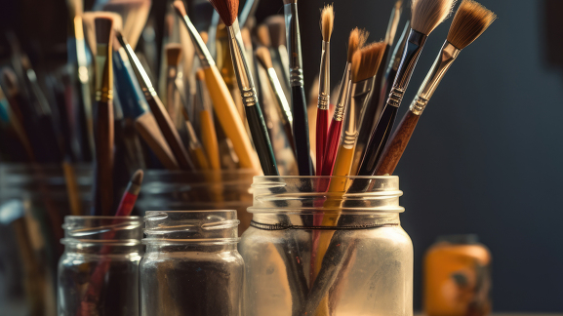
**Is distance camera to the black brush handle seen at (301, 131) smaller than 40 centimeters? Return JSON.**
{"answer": false}

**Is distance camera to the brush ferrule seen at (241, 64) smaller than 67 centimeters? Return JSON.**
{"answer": true}

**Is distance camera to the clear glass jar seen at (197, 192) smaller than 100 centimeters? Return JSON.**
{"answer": true}

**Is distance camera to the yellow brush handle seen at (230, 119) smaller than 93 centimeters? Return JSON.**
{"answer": true}

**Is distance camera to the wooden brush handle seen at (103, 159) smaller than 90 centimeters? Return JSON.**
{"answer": true}

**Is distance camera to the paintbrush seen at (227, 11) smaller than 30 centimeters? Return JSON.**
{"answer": false}

